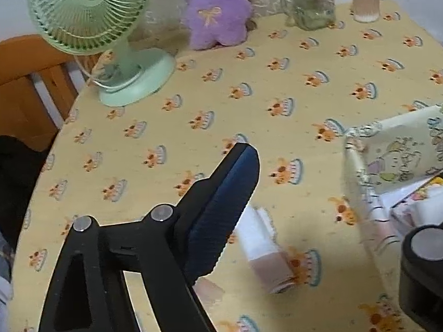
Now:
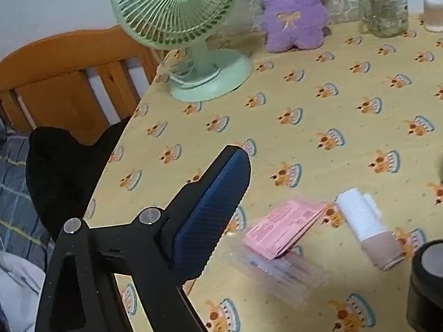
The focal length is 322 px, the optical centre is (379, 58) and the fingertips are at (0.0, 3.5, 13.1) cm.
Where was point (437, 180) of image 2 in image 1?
[339, 194]
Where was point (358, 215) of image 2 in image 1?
[249, 233]
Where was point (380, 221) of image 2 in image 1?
[273, 239]
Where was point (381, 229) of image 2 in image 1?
[272, 249]
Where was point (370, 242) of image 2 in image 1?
[258, 264]
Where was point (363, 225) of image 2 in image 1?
[252, 244]
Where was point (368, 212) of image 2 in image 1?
[260, 229]
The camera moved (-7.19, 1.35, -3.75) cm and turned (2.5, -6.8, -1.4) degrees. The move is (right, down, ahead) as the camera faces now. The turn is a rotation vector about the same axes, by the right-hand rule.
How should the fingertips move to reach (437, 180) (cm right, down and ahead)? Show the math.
Same point in image 1: (339, 194)
Lens distortion: too large to triangulate
Depth ~ 33.6 cm
Right of the camera ~ 6.4 cm
Down from the camera ~ 13.6 cm
From the fingertips = (right, down, depth) - fingertips = (6.4, 13.6, 33.6) - (0.0, 3.5, 13.1) = (6.4, 10.1, 20.5) cm
Between the fingers? no
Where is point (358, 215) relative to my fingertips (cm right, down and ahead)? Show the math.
Same point in image 1: (249, 233)
Lens distortion: too large to triangulate
Depth ~ 28.2 cm
Right of the camera ~ -1.9 cm
Down from the camera ~ 15.1 cm
From the fingertips = (right, down, depth) - fingertips = (-1.9, 15.1, 28.2) - (0.0, 3.5, 13.1) = (-1.9, 11.6, 15.1) cm
Between the fingers? no
